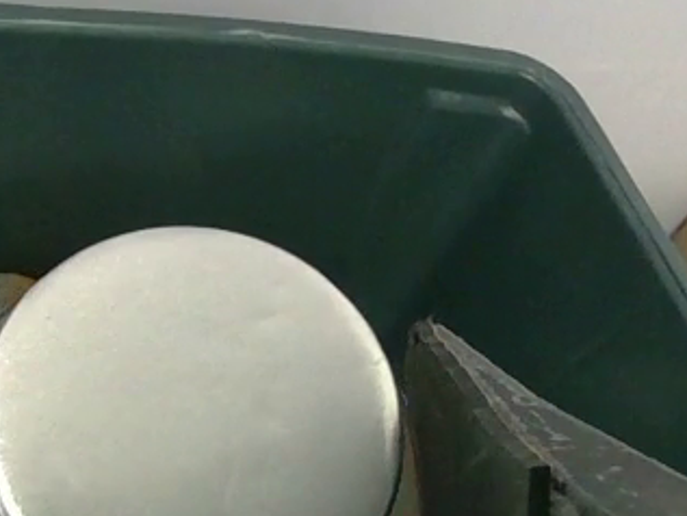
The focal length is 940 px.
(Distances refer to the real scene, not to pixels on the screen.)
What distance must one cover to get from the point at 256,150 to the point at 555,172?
10.0cm

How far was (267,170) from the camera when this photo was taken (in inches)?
12.69

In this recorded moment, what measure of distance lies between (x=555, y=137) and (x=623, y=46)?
0.135 metres

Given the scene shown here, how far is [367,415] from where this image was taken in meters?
0.122

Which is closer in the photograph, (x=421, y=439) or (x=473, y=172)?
(x=421, y=439)

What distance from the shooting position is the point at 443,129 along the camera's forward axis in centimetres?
33.0

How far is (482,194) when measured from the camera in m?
0.350

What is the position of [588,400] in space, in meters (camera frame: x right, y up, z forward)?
(0.076, -0.045, 0.309)

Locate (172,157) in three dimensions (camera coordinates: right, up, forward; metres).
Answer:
(-0.057, 0.033, 0.305)

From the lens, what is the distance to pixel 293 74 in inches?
11.59

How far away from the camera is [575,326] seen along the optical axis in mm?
316

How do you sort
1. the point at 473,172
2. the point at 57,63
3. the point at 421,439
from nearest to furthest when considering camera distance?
1. the point at 421,439
2. the point at 57,63
3. the point at 473,172

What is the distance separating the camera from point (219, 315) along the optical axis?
0.122 metres

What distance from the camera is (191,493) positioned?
0.359ft

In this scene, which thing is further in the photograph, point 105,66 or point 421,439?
point 105,66

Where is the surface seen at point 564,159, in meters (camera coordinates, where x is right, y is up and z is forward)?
(0.072, 0.033, 0.319)

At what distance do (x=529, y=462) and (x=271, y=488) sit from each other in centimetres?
3.3

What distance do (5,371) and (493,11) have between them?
311mm

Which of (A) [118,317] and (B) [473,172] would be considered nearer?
(A) [118,317]

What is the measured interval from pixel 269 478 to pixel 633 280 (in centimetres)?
20.6

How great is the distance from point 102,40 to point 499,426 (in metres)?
0.196

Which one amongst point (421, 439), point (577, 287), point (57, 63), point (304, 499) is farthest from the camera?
point (577, 287)

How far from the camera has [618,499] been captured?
0.083m
